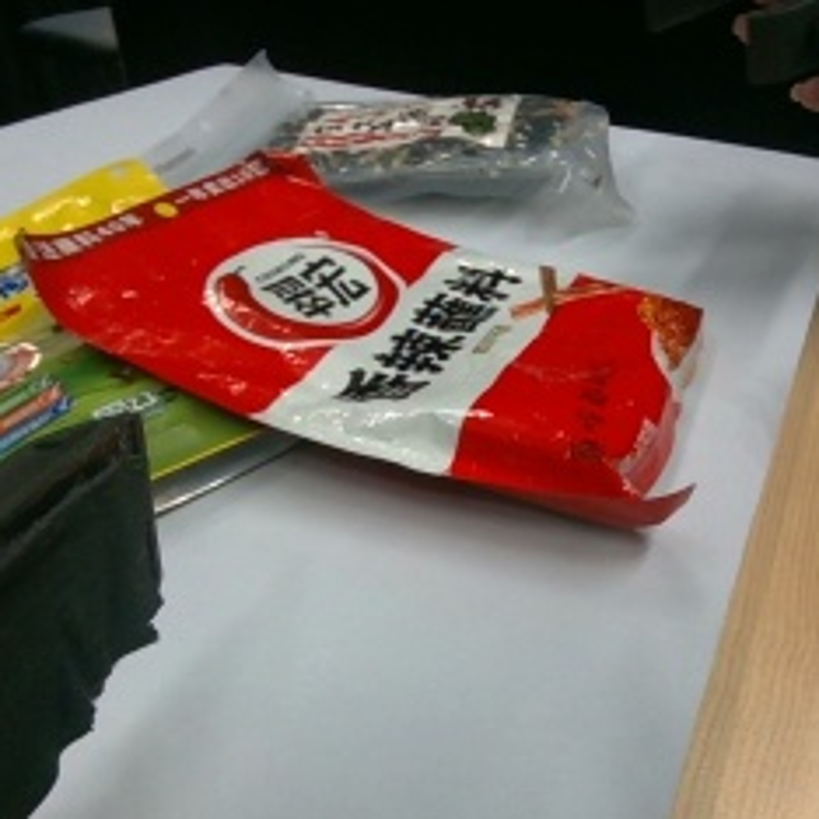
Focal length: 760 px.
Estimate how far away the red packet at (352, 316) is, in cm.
25.6
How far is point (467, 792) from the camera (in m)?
0.159
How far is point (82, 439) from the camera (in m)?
0.075
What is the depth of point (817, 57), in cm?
26.4
